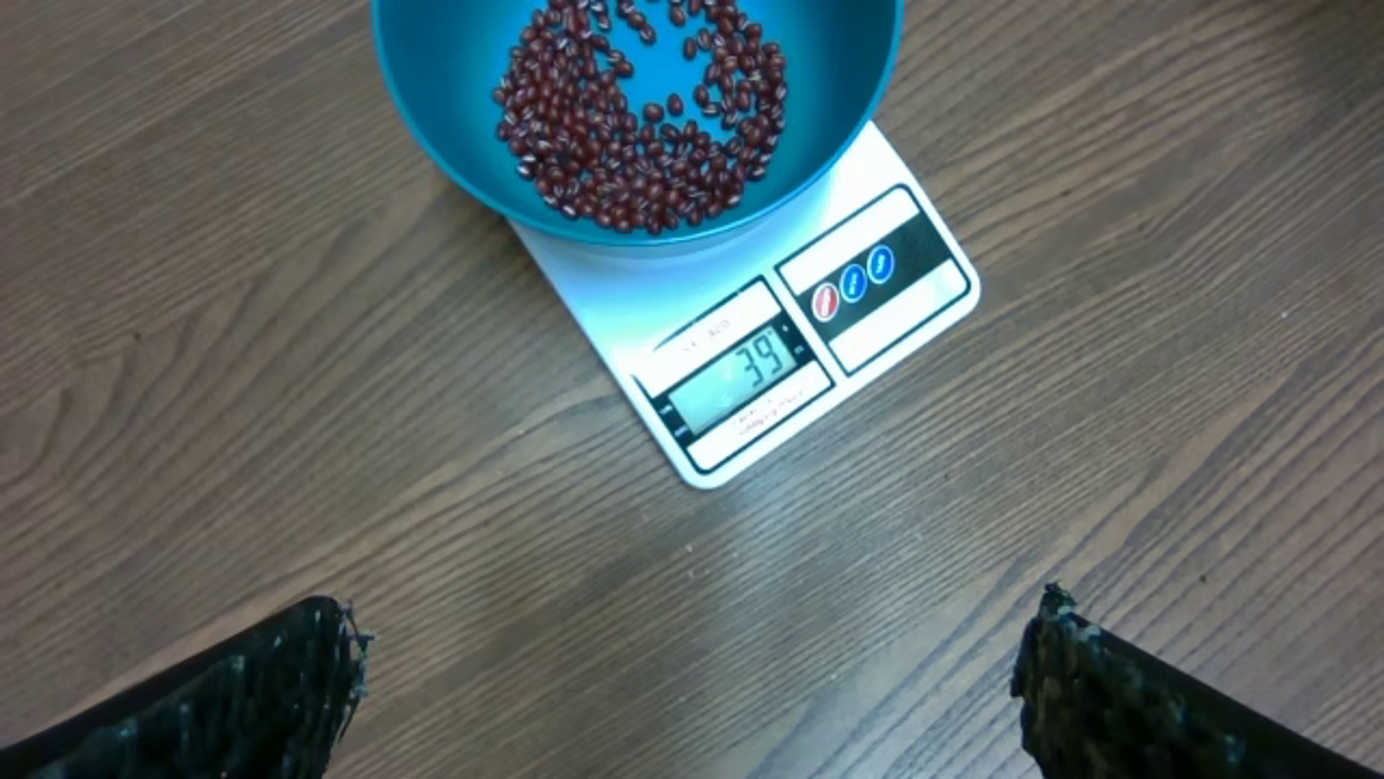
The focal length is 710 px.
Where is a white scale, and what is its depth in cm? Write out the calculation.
Position in the image: (747, 323)
Edge pixels: (607, 363), (903, 164)
Size in pixels = √((903 − 607)² + (363 − 164)²) = 357 px
True size ≈ 15.1 cm
Depth = focal length × true size / size in pixels = 710 × 15.1 / 357 = 30.0 cm
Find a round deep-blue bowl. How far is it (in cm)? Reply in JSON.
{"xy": [444, 40], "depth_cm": 24.9}
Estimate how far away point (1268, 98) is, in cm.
32.7
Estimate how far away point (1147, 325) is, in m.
0.312
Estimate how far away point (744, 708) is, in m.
0.290
